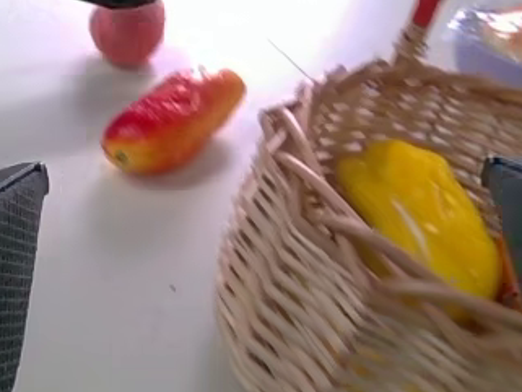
Measured across, the elongated red-orange-yellow fruit seen at (163, 129) comes to 47 mm.
Of the elongated red-orange-yellow fruit seen at (163, 129) and the pink fruit seen at (127, 34), the one farther from the camera is the pink fruit.
